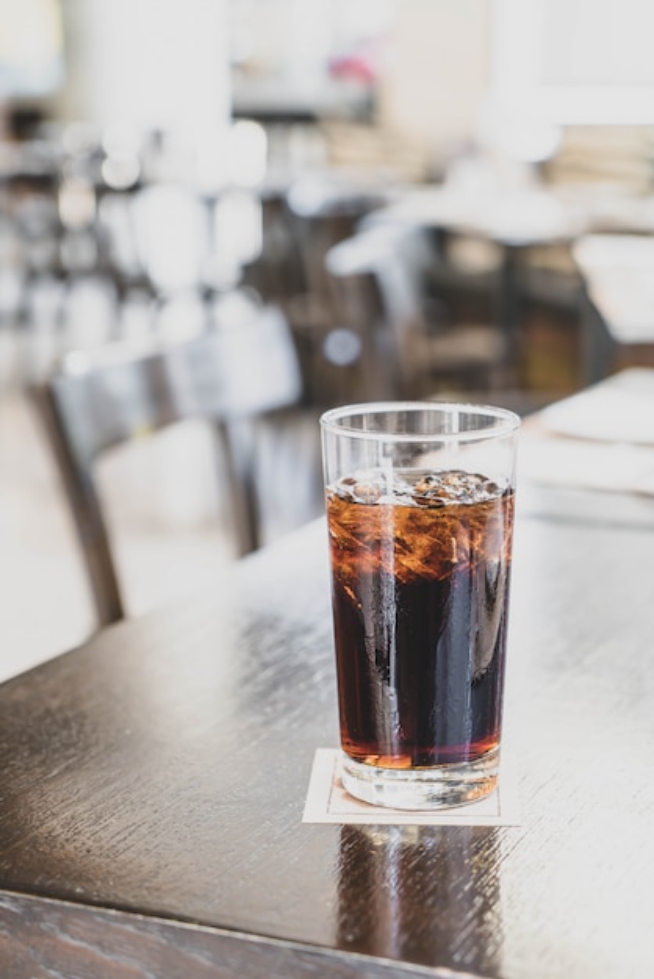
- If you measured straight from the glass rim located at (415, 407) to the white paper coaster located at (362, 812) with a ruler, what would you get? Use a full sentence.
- The estimated distance from the white paper coaster located at (362, 812) to the glass rim located at (415, 407) is 16.3 cm.
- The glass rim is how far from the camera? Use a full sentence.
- In camera coordinates, the glass rim has a depth of 83.9 cm.
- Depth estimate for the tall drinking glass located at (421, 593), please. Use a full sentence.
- Measured from the camera, the tall drinking glass located at (421, 593) is 77.4 cm away.
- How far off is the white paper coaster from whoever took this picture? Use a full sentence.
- The distance between the lens and the white paper coaster is 77.2 cm.
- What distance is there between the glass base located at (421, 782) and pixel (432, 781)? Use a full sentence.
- In the real scene, the glass base located at (421, 782) and pixel (432, 781) are separated by 0.4 cm, point to point.
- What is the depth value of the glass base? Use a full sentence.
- The distance between the camera and the glass base comes out to 77.5 cm.
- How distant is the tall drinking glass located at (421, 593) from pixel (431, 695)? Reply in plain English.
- Straight-line distance, pixel (431, 695) to the tall drinking glass located at (421, 593): 3.7 cm.
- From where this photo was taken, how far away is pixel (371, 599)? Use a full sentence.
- Pixel (371, 599) appears at a camera distance of 78.1 cm.
